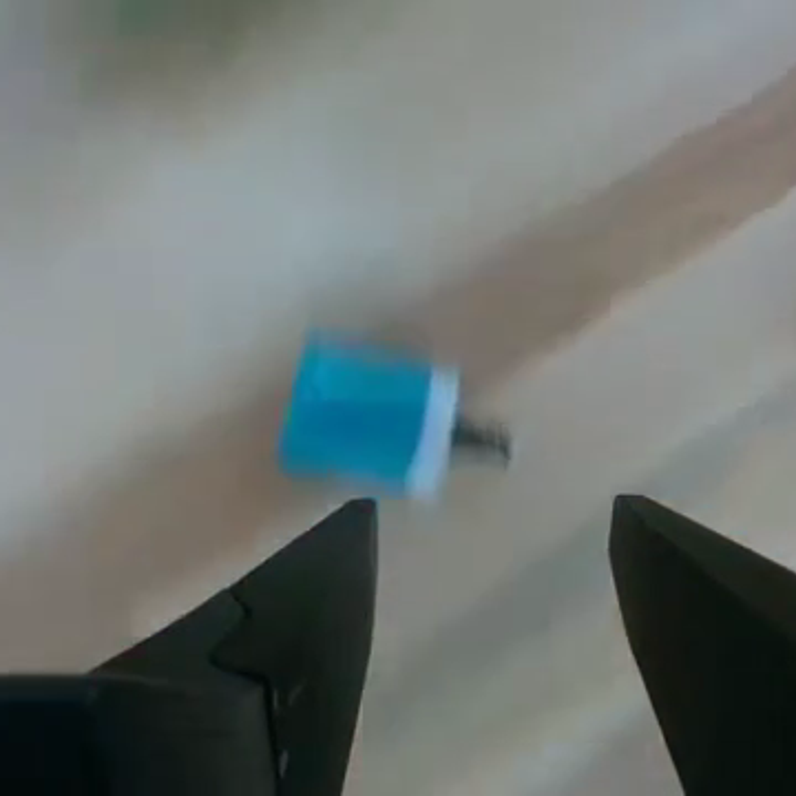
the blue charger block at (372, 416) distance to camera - 0.149 metres
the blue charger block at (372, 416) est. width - 0.034 metres
